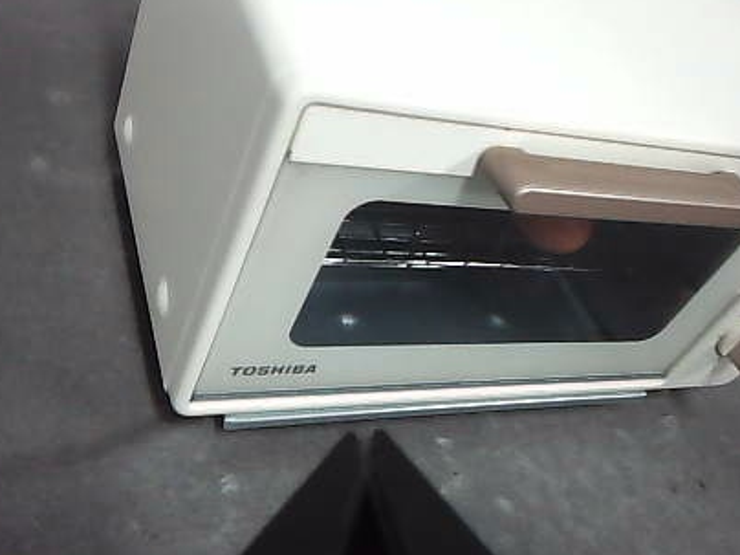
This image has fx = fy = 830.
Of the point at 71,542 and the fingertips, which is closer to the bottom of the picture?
the point at 71,542
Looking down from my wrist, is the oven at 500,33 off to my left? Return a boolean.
false
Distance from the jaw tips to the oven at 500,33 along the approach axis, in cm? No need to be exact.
25cm
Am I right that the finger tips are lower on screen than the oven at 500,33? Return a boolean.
true
